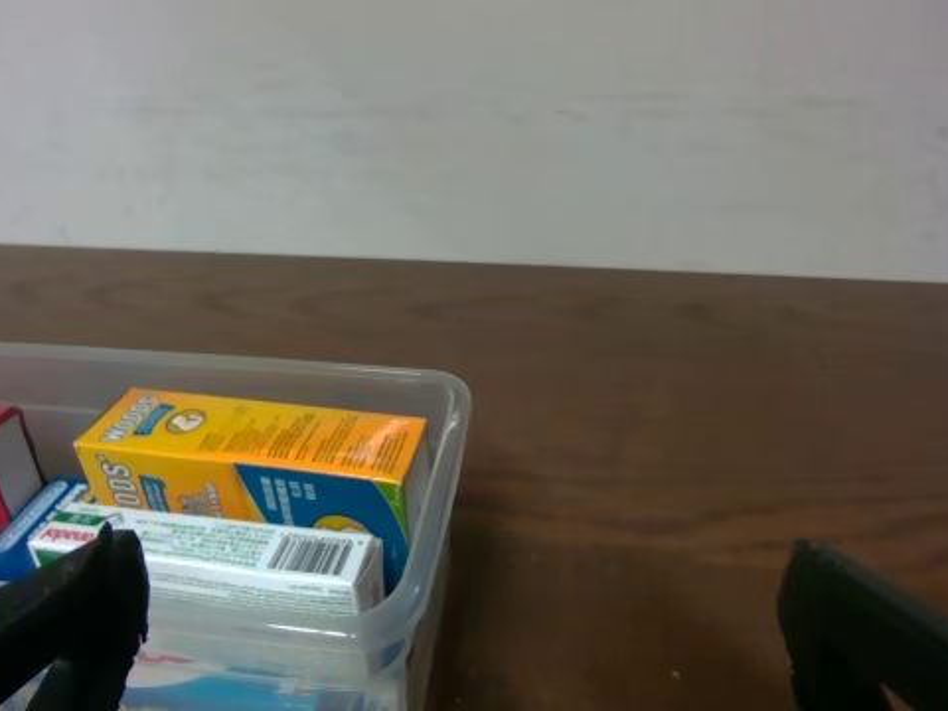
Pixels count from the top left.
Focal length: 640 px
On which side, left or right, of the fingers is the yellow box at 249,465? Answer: Left
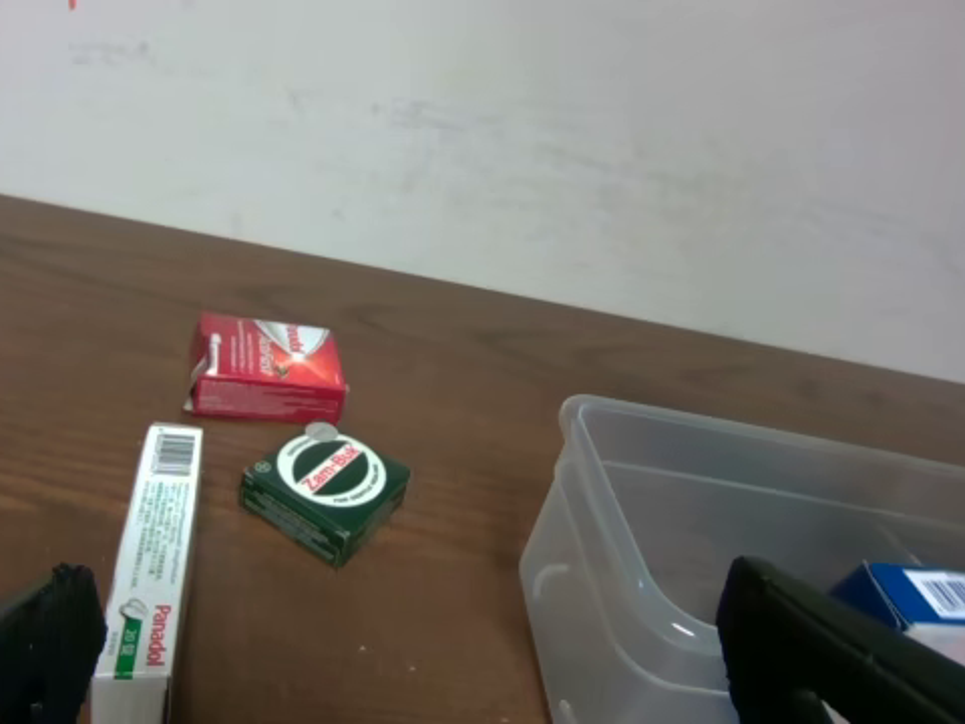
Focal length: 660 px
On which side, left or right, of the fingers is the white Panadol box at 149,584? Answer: Left
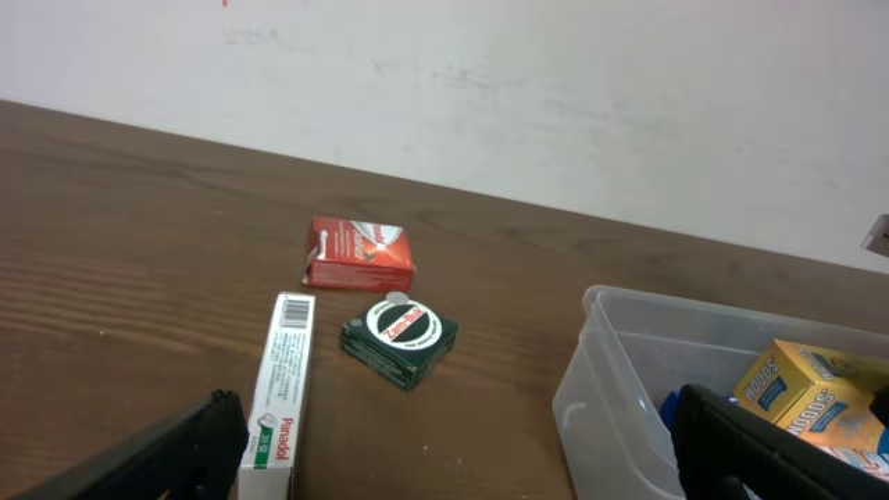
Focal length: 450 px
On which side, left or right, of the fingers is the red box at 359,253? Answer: Left
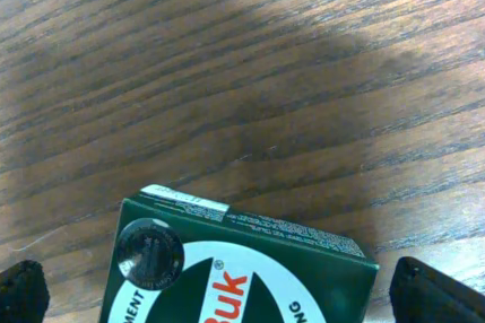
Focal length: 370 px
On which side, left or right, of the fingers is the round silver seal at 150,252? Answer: Left
